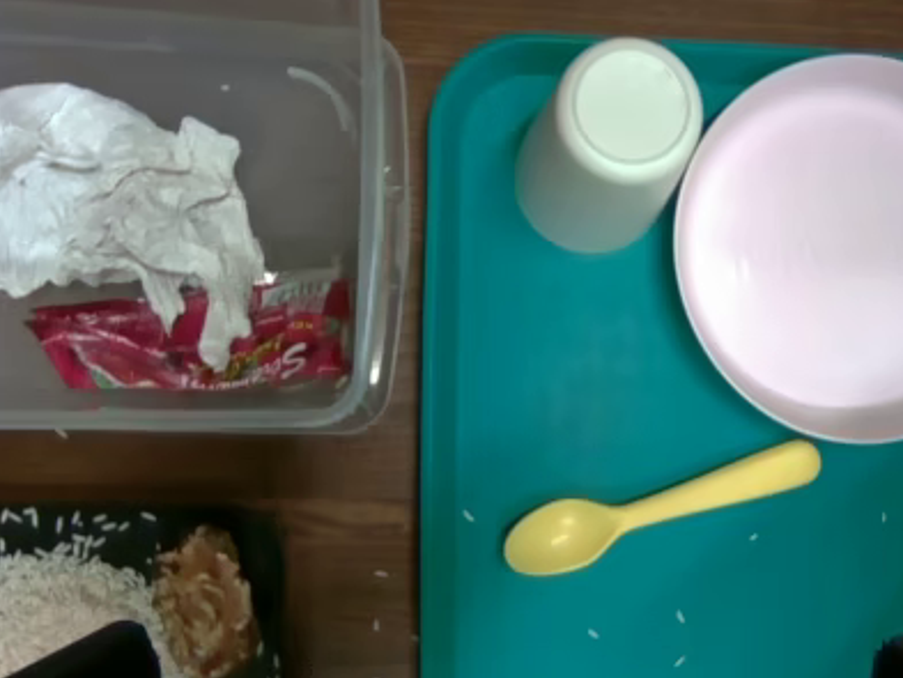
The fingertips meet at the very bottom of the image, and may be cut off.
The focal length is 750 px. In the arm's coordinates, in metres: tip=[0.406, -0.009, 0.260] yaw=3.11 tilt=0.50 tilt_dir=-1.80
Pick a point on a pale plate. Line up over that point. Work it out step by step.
Pale plate: pixel (860, 233)
Where the gripper would land: (458, 487)
Gap right in the image ≈ 0.201 m
Gap up in the image ≈ 0.127 m
Image right, in the arm's axes = (cos(yaw), sin(yaw)) = (cos(3.11), sin(3.11)) = (-1.000, 0.032)
Image up, in the arm's axes = (-sin(yaw), cos(yaw)) = (-0.032, -1.000)
Move = gap right · image right + gap up · image up = 0.201 · (-1.000, 0.032) + 0.127 · (-0.032, -1.000) = (-0.205, -0.121) m
Target = tip + move = (0.406, -0.009) + (-0.205, -0.121) = (0.201, -0.130) m
Length of the move = √((-0.205)² + (-0.121)²) = 0.238 m
Lined up already (within 0.02 m)? 0.238 ≥ 0.02, so no
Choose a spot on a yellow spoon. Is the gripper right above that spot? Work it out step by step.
Yellow spoon: pixel (564, 536)
Where the gripper would land: (458, 487)
Gap right in the image ≈ 0.049 m
Gap up in the image ≈ -0.022 m
Image right, in the arm's axes = (cos(yaw), sin(yaw)) = (cos(3.11), sin(3.11)) = (-1.000, 0.032)
Image up, in the arm's axes = (-sin(yaw), cos(yaw)) = (-0.032, -1.000)
Move = gap right · image right + gap up · image up = 0.049 · (-1.000, 0.032) + (-0.022) · (-0.032, -1.000) = (-0.048, 0.024) m
Target = tip + move = (0.406, -0.009) + (-0.048, 0.024) = (0.358, 0.015) m
Length of the move = √((-0.048)² + 0.024²) = 0.054 m
Lined up (within 0.02 m)? 0.054 ≥ 0.02, so no
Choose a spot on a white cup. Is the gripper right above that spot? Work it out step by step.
White cup: pixel (614, 132)
Where the gripper would land: (458, 487)
Gap right in the image ≈ 0.055 m
Gap up in the image ≈ 0.140 m
Image right, in the arm's axes = (cos(yaw), sin(yaw)) = (cos(3.11), sin(3.11)) = (-1.000, 0.032)
Image up, in the arm's axes = (-sin(yaw), cos(yaw)) = (-0.032, -1.000)
Move = gap right · image right + gap up · image up = 0.055 · (-1.000, 0.032) + 0.140 · (-0.032, -1.000) = (-0.059, -0.138) m
Target = tip + move = (0.406, -0.009) + (-0.059, -0.138) = (0.347, -0.147) m
Length of the move = √((-0.059)² + (-0.138)²) = 0.150 m
Lined up (within 0.02 m)? 0.150 ≥ 0.02, so no
